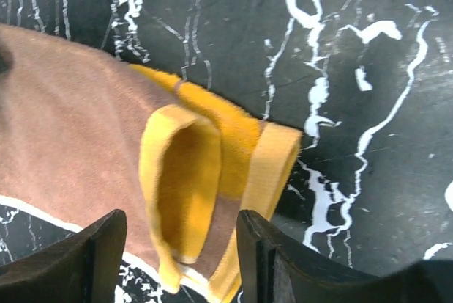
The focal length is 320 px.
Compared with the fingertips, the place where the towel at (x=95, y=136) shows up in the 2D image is higher.
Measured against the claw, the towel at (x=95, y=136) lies left.
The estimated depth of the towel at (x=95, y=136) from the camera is 0.204 meters.
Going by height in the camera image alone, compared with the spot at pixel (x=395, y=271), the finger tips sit higher.
